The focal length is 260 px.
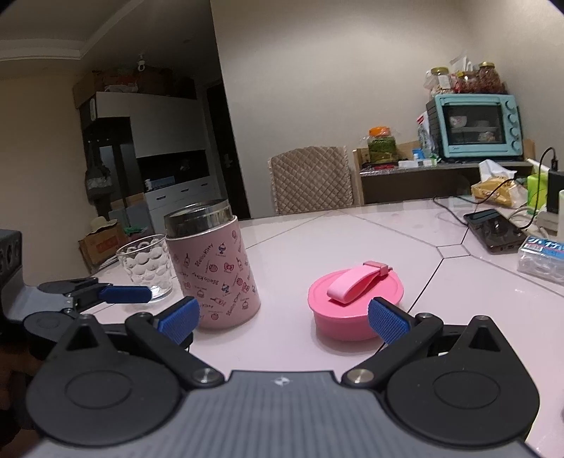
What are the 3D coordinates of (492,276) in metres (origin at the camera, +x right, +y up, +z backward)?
(0.237, -0.041, -0.227)

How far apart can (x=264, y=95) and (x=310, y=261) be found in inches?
51.02

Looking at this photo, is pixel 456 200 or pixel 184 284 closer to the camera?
pixel 184 284

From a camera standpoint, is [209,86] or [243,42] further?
[209,86]

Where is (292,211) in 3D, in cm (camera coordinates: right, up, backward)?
(4.4, 14.6, -134.3)

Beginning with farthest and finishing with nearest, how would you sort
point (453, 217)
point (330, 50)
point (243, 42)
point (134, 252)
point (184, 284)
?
point (243, 42) > point (330, 50) > point (453, 217) > point (134, 252) > point (184, 284)

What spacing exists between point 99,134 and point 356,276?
2.691 metres

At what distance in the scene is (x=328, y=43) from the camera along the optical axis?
1129 millimetres

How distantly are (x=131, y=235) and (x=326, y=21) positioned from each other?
7.296 ft

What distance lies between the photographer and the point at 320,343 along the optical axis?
0.213m

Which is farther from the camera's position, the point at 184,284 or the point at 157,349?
the point at 184,284

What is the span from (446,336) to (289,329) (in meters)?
0.183

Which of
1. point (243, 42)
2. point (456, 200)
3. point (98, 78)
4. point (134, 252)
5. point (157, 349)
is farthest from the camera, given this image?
point (98, 78)

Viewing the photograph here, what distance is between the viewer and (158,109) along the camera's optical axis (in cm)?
226.1

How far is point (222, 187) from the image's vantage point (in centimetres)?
320.4

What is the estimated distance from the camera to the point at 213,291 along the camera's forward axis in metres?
0.248

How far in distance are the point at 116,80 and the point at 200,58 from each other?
988 mm

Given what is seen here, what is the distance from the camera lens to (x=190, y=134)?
2.747 meters

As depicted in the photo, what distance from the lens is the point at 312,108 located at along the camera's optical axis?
4.234 ft

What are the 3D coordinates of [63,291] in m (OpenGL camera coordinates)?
(-0.195, -0.046, -0.169)

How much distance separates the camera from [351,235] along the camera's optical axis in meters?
0.475

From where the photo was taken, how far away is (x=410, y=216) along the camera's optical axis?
1.649 ft

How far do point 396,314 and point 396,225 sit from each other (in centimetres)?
40.0
